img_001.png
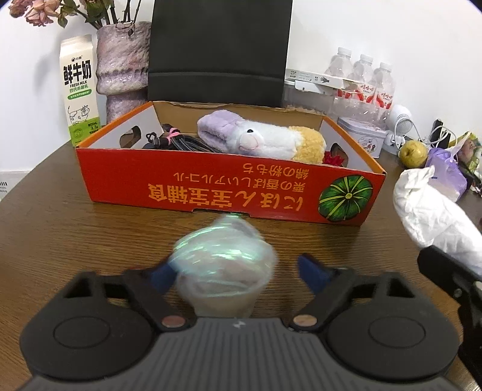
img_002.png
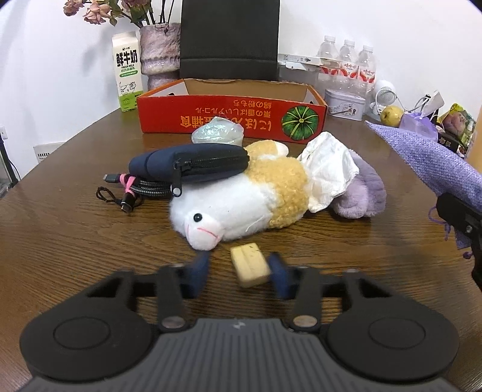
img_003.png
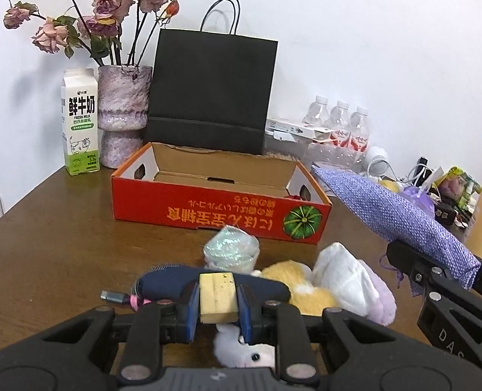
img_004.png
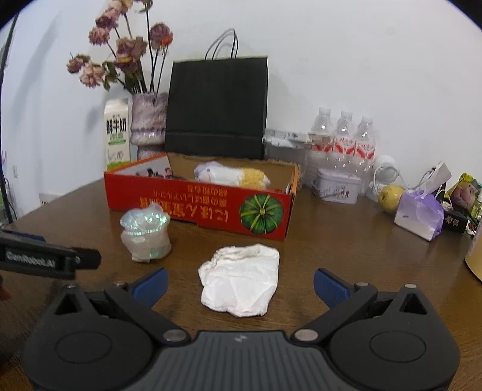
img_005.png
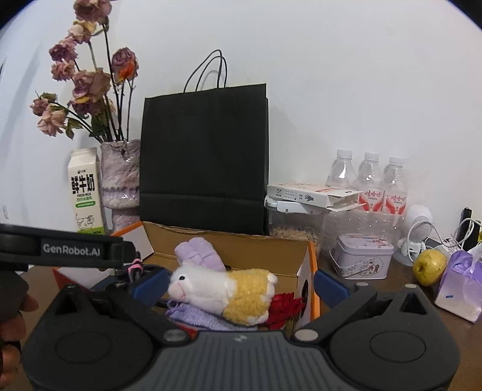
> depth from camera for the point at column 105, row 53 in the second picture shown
56.4 centimetres.
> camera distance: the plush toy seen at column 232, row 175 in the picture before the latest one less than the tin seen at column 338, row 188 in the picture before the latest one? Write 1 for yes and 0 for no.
1
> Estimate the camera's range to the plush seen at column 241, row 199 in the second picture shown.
16.1 centimetres.
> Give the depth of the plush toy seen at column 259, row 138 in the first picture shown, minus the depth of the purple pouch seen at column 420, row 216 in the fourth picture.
-10.9 centimetres.
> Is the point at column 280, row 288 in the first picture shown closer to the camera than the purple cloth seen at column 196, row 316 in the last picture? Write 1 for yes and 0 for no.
1
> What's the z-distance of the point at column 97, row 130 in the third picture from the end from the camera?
55.0 centimetres.
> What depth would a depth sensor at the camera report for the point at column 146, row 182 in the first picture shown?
20.8 centimetres.
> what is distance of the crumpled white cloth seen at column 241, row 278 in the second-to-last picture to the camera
21.3 centimetres.
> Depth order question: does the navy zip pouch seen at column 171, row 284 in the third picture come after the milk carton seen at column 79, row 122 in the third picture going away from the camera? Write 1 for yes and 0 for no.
0
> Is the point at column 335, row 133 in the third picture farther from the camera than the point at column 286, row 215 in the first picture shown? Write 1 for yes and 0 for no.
1
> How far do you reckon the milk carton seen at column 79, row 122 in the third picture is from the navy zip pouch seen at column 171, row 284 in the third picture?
46.1 centimetres.
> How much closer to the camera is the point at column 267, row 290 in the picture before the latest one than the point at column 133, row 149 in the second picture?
12.7 centimetres.
